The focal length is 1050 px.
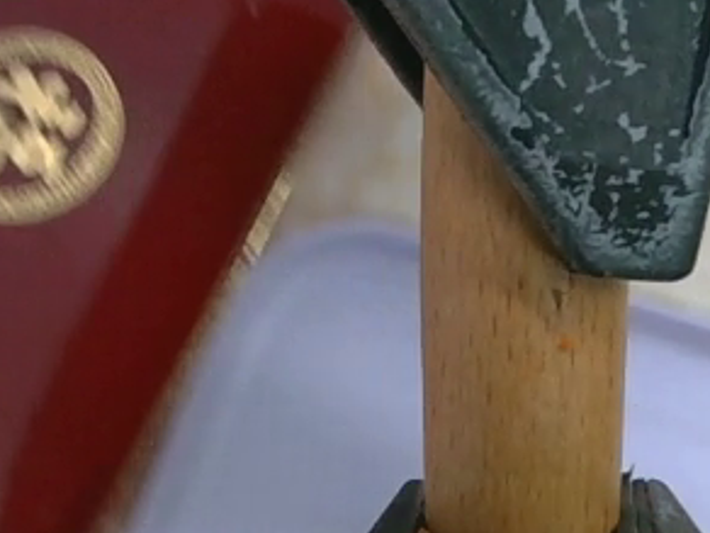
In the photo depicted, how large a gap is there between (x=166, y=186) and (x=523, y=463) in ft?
0.681

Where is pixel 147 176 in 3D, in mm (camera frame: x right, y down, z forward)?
(-54, -24, 303)

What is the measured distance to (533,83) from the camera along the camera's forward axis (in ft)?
0.301

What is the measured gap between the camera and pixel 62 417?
0.281 m

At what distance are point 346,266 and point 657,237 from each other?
19.2 centimetres

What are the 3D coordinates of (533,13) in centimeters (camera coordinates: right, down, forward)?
(1.5, -2.1, 9.0)

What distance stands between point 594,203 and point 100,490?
0.677ft

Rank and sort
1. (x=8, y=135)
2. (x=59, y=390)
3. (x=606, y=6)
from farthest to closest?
(x=8, y=135), (x=59, y=390), (x=606, y=6)

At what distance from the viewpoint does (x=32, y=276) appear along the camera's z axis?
0.297 metres

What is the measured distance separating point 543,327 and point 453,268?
1.1cm

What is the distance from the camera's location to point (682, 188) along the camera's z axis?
95 millimetres

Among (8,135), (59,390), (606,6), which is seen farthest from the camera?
(8,135)

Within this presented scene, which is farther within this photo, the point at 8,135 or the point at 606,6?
the point at 8,135

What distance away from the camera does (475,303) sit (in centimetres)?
10.7

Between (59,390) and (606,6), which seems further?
(59,390)

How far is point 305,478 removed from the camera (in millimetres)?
267

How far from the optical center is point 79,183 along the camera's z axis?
0.305 meters

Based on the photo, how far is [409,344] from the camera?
0.276 metres

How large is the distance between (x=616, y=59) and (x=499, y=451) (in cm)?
4.3

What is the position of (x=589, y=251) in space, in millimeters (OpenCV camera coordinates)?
(22, -1, 97)

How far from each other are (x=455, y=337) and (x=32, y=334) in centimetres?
20.3

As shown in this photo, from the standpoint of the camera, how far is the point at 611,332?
108 millimetres
